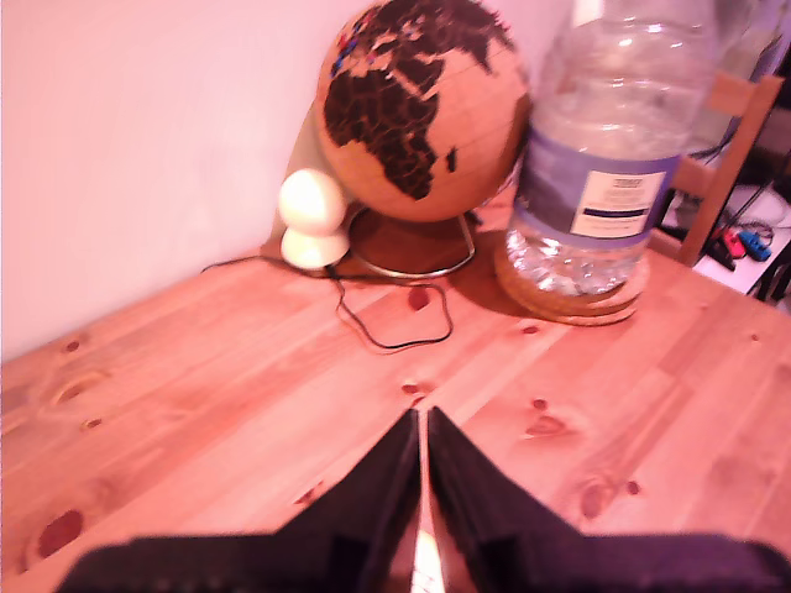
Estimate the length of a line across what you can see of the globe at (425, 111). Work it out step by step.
Actual size: about 22.4 cm
Edge pixels: (315, 111), (527, 111)
Apparent size = 527 - 315 = 212 px
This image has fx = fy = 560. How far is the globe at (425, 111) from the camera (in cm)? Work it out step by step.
Distance from the camera = focal length * actual size / apparent size = 560 * 22.4 / 212 = 59.2 cm
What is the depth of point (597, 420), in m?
0.55
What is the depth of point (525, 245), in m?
0.64
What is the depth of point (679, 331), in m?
0.65
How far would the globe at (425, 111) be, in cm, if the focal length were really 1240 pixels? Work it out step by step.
Distance from the camera = focal length * actual size / apparent size = 1240 * 22.4 / 212 = 131.0 cm
